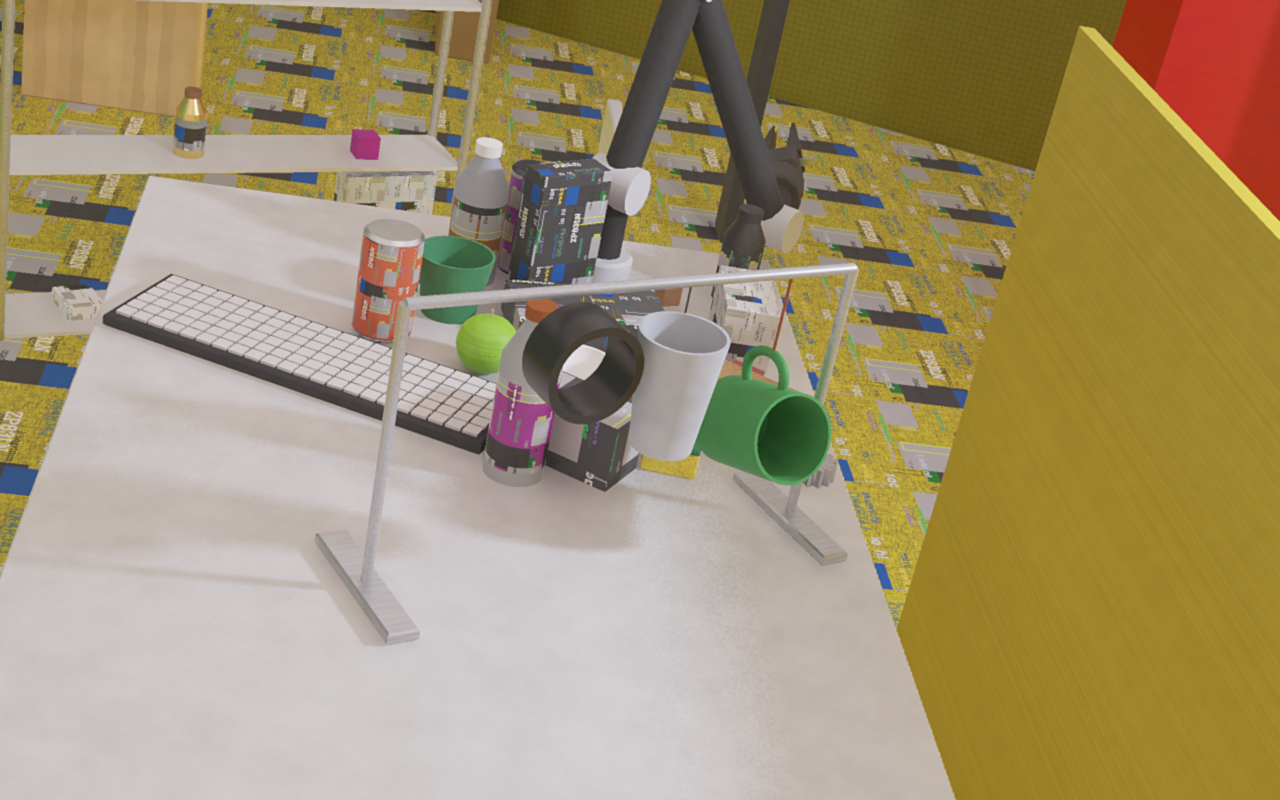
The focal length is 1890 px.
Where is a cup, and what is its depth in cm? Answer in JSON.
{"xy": [675, 382], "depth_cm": 161.9}
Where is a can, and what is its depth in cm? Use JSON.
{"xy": [386, 277], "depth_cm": 201.5}
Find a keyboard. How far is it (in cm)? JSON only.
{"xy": [308, 358], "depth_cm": 196.2}
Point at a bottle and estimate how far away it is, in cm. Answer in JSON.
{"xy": [519, 413], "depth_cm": 180.4}
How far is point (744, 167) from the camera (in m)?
2.33
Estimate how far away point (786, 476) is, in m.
1.77
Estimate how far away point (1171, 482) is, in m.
1.95
